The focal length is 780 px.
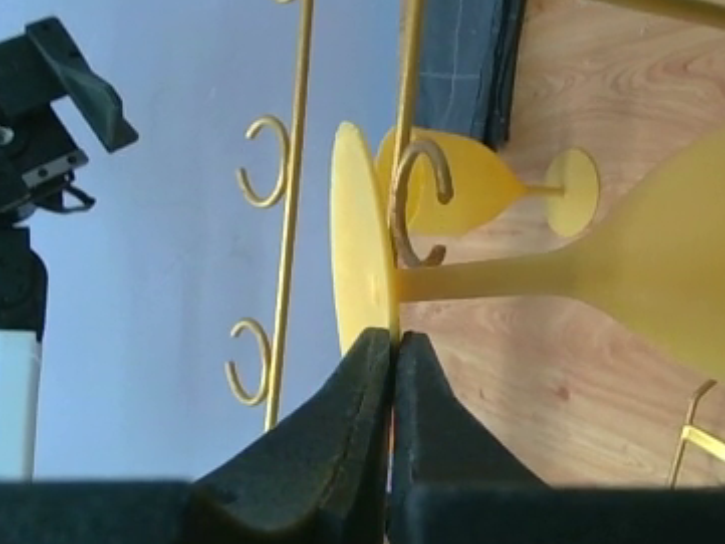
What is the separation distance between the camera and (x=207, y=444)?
96.9cm

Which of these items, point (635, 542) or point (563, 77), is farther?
point (563, 77)

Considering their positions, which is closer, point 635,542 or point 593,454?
point 635,542

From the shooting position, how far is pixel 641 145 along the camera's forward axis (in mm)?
574

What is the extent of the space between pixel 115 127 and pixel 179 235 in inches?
17.62

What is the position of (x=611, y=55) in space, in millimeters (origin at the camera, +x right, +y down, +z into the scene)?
(199, -174, 605)

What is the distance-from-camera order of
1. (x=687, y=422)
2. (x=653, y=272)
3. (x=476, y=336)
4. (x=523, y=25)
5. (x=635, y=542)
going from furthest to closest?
(x=476, y=336) > (x=523, y=25) > (x=687, y=422) > (x=653, y=272) > (x=635, y=542)

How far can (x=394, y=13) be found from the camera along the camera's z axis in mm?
1017

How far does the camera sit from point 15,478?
1.877ft

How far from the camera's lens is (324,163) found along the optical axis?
3.271ft

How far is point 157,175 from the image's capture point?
0.92 metres

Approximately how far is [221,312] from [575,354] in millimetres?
471

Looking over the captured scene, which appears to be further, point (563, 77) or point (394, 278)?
point (563, 77)

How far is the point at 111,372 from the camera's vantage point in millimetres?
919

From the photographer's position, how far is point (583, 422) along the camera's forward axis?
637 mm

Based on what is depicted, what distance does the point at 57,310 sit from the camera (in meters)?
0.89

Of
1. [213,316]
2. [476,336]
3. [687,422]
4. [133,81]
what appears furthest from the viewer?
[213,316]

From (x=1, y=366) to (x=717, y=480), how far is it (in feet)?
1.63

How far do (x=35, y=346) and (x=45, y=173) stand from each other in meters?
0.13

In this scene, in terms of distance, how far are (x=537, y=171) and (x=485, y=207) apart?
0.437ft

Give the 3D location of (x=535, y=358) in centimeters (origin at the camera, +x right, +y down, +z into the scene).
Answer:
(15.7, 7.8, 70.0)

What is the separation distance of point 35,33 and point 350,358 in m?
0.48

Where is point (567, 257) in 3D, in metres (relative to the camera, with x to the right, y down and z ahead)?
(0.047, -0.003, 0.176)
